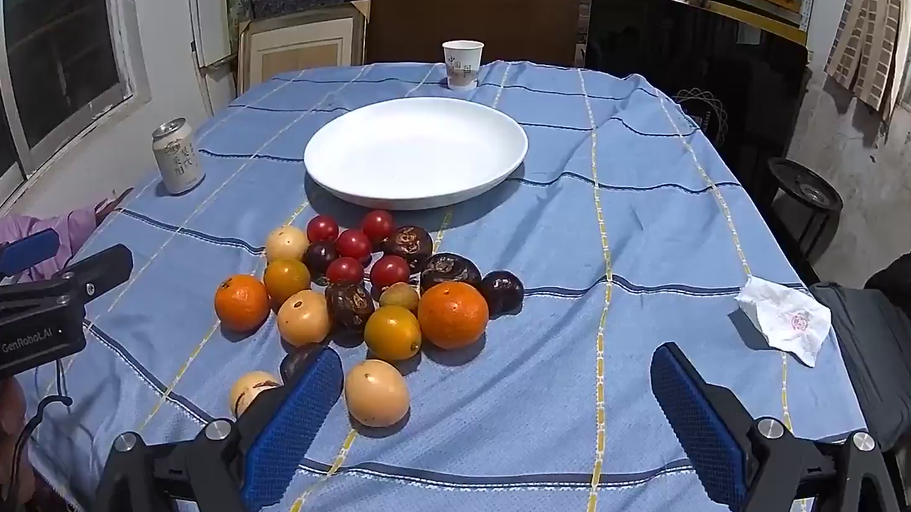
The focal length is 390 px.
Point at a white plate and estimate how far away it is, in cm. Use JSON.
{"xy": [409, 152], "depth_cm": 46.0}
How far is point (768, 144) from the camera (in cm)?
138.8
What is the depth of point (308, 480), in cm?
17.1
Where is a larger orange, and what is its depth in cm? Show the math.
Location: (451, 308)
Edge pixels: (418, 315), (488, 315)
Size in pixels = 488 - 418 = 70 px
Physical size ≈ 4.5 cm
Distance = focal length × physical size / size in pixels = 390 × 4.5 / 70 = 25.1 cm
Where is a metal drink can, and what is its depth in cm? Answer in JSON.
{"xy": [176, 155], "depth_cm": 36.1}
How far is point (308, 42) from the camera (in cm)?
131.1
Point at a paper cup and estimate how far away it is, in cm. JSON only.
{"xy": [462, 56], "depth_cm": 61.8}
